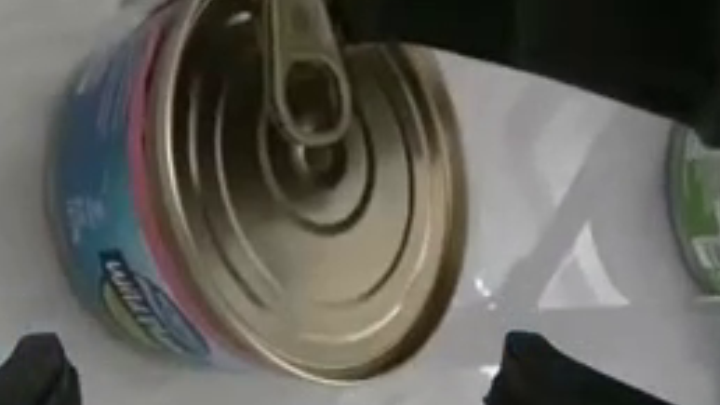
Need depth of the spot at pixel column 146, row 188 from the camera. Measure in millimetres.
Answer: approx. 150 millimetres
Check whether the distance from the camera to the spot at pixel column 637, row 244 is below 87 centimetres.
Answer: yes
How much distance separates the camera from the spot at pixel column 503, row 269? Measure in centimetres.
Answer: approx. 30.1 centimetres
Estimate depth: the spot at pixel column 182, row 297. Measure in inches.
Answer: approx. 6.0 inches
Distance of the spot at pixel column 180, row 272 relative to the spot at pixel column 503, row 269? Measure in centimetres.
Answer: approx. 16.8 centimetres
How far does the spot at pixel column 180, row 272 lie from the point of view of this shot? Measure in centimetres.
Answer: approx. 15.1 centimetres
